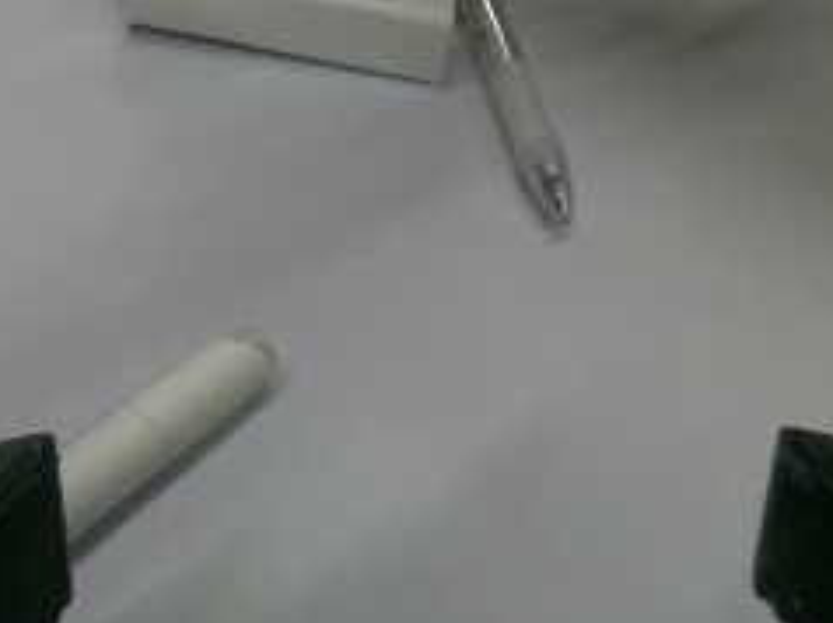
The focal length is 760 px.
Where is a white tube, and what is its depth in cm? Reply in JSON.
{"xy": [169, 418], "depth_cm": 13.2}
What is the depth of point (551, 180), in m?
0.183
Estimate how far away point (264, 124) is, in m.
0.194
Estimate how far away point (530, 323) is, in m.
0.166
